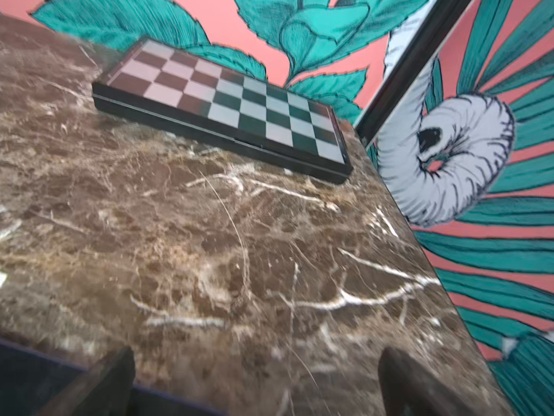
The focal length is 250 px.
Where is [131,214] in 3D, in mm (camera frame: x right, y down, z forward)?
(-114, 5, 187)

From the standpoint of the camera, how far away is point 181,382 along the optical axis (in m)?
0.133

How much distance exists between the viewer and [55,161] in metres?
0.190

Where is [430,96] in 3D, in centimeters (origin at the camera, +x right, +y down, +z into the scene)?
(23.8, -16.2, 42.8)

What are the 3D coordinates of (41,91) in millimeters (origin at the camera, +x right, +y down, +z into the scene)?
(-232, -107, 232)

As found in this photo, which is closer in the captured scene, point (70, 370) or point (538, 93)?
point (70, 370)

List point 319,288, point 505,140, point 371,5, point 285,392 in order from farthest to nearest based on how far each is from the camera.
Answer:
point 371,5 > point 505,140 > point 319,288 > point 285,392

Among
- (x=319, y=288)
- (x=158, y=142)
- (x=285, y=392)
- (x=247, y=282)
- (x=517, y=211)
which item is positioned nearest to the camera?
(x=285, y=392)

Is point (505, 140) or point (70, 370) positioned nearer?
point (70, 370)

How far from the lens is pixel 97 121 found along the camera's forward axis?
0.235 meters

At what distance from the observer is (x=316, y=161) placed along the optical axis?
0.298 m

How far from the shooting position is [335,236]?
0.263m

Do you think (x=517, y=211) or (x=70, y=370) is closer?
(x=70, y=370)

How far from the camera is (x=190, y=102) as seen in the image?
0.864 feet

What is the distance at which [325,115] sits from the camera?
0.373 metres

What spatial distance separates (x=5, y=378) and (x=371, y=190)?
36.2cm

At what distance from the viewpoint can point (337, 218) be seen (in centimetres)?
28.2

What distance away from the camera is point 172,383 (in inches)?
5.15

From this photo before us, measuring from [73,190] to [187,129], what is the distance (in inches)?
4.75

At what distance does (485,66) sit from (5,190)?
52.2 centimetres

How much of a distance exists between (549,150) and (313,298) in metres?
0.285

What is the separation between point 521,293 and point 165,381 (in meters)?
0.343

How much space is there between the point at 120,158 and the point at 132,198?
0.154ft
